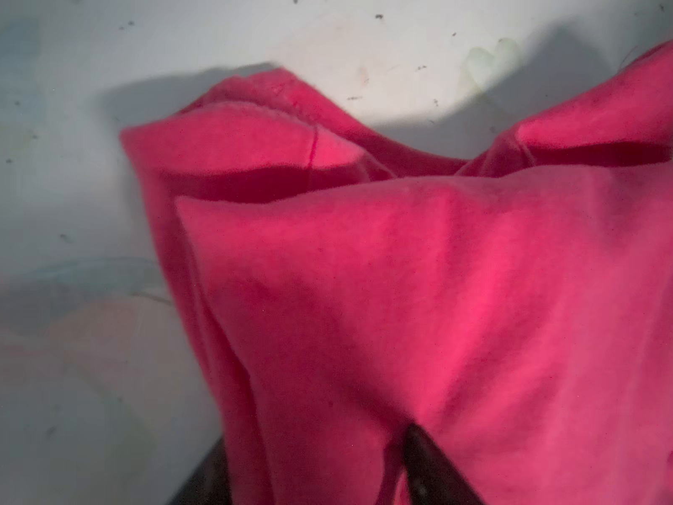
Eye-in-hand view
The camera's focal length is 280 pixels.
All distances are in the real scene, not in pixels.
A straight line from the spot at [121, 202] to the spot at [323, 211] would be 2.5 in long.
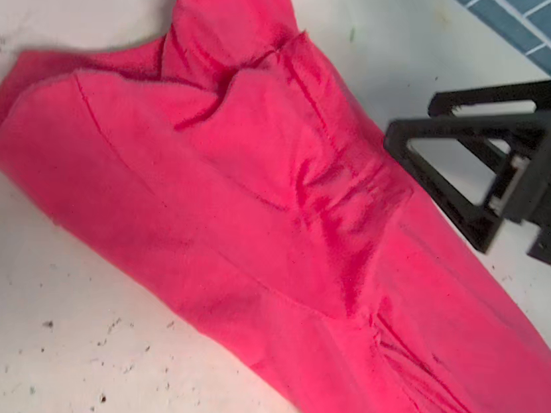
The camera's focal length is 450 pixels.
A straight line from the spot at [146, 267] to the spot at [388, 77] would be 11.6 in long.
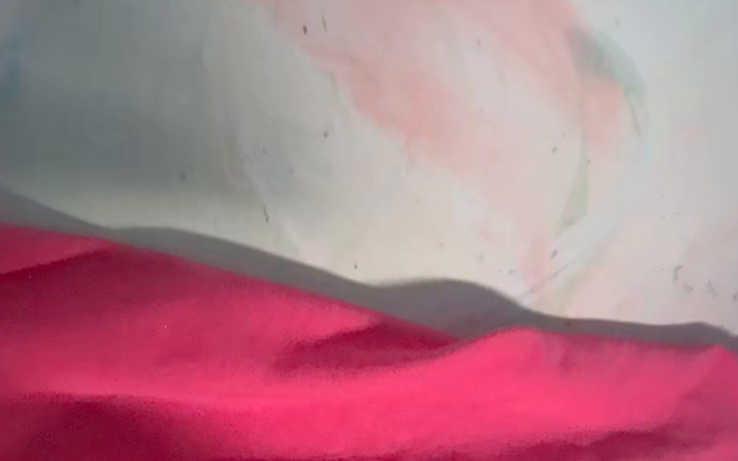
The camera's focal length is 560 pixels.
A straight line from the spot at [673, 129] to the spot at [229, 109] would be 8.1 in long.
